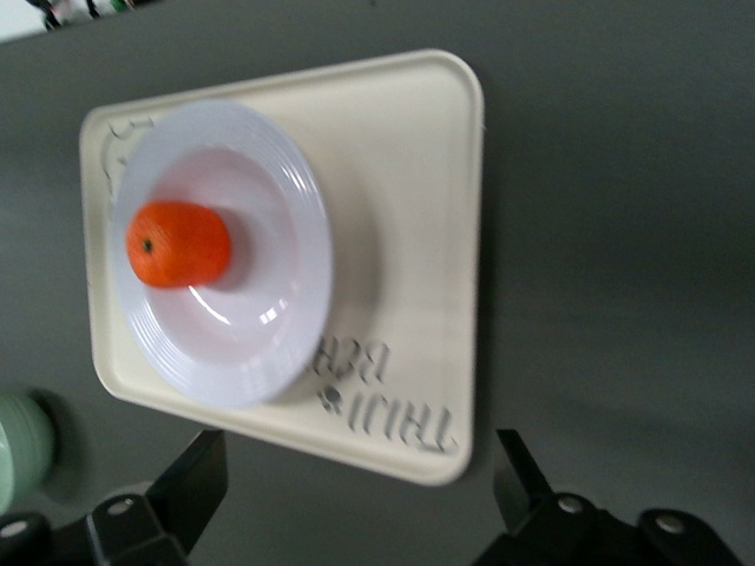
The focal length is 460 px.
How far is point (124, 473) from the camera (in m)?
0.466
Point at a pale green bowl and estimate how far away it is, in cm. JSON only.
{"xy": [27, 435], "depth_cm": 47.6}
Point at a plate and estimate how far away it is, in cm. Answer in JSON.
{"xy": [231, 341], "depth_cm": 37.6}
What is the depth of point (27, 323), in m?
0.522
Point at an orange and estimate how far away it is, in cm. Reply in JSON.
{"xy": [177, 241], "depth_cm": 32.3}
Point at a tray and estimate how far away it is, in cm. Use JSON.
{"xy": [386, 129], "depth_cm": 29.5}
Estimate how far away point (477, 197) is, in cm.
27.0
